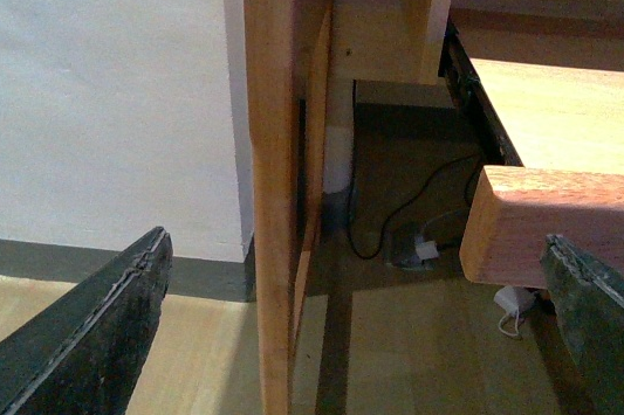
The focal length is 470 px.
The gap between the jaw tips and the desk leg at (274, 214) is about 33.6 centimetres.
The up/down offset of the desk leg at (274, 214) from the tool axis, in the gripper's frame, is 19.8 centimetres down.
